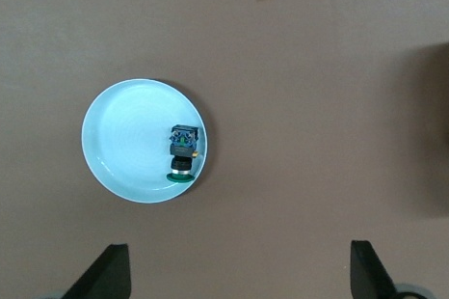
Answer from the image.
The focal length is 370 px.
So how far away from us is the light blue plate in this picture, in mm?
553
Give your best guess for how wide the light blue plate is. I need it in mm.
185
